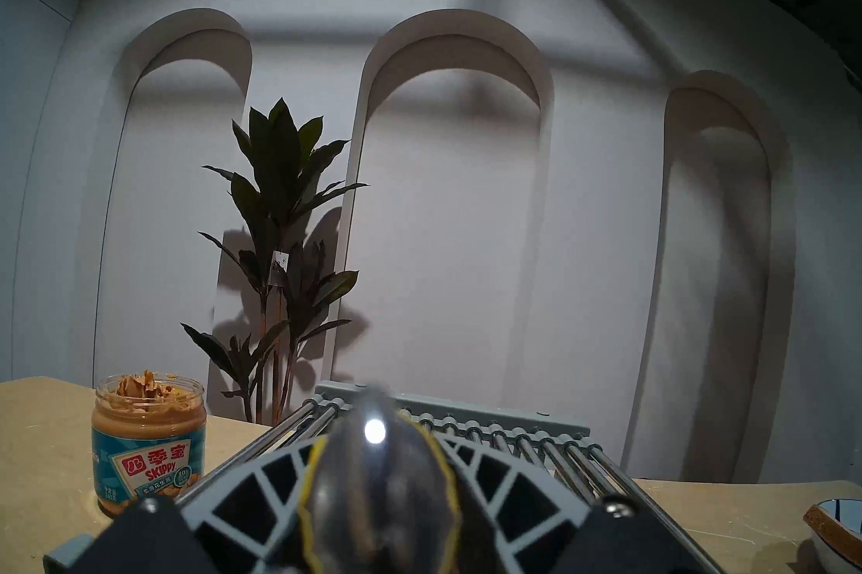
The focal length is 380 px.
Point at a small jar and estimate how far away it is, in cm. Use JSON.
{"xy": [146, 439], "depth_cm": 21.6}
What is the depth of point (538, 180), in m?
1.576
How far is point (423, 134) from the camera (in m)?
1.642
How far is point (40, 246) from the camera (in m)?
1.602
